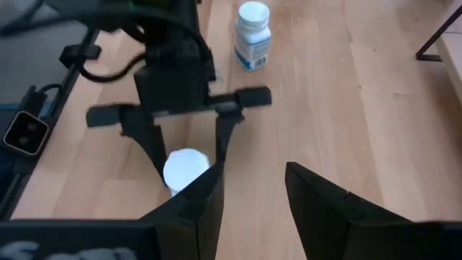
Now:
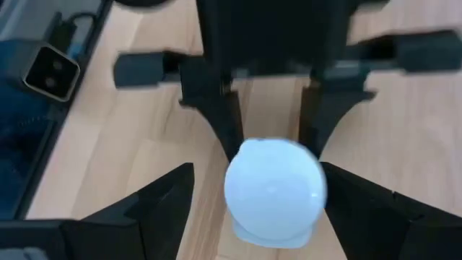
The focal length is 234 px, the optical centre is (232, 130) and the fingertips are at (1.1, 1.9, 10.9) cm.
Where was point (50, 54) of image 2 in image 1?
[26, 118]
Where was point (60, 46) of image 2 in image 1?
[33, 112]
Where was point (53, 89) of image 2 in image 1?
[26, 146]
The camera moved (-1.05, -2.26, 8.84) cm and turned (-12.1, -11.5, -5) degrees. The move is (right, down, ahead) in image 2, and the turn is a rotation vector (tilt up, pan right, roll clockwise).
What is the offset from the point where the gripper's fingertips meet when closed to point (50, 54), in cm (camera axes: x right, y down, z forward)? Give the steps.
Match in image 1: (26, 118)
Lens distortion: small
Without the rotation = (26, 118) rotated by (12.1, 11.5, 5) degrees = (95, 58)
Shift in x = 95 - 50 = 45 px
Pixels from centre = 95 - 232 = -137 px
Depth = (focal length * move right - pixels from centre * move ahead) / shift = (234 * (-1.05) - (-137) * 8.84) / 45 = (-245.7 - (-1211.08)) / 45 = 965.38 / 45 = 21.5 cm
Right of the camera ≈ -16.9 cm
Down from the camera ≈ -7.1 cm
From the fingertips = (right, down, depth) - fingertips = (-16.9, -7.1, 21.5) - (1.1, 1.9, 10.9) = (-18.0, -9.0, 10.6) cm
Would closing now pinch that exact spot? no
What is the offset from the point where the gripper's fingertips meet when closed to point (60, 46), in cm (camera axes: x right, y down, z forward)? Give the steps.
Match in image 1: (33, 112)
Lens distortion: small
Without the rotation = (33, 112) rotated by (12.1, 11.5, 5) degrees = (101, 52)
Shift in x = 101 - 60 = 41 px
Pixels from centre = 101 - 232 = -131 px
Depth = (focal length * move right - pixels from centre * move ahead) / shift = (234 * (-1.05) - (-131) * 8.84) / 41 = (-245.7 - (-1158.04)) / 41 = 912.34 / 41 = 22.3 cm
Right of the camera ≈ -16.6 cm
Down from the camera ≈ -8.1 cm
From the fingertips = (right, down, depth) - fingertips = (-16.6, -8.1, 22.3) - (1.1, 1.9, 10.9) = (-17.7, -10.0, 11.4) cm
Would closing now pinch that exact spot? no
